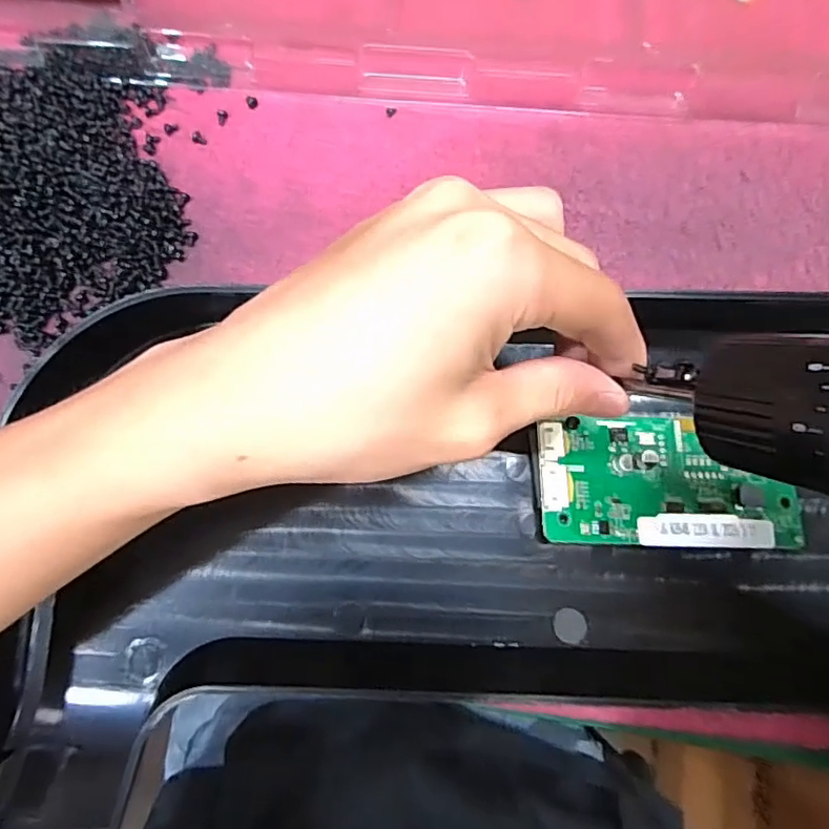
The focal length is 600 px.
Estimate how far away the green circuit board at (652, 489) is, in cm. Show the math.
Endpoints: (535, 491), (797, 491)
Real size ≈ 10.0 cm
Apparent size = 797 − 535 = 262 px
Depth = focal length × real size ÷ apparent size = 600 × 10.0 ÷ 262 = 22.9 cm
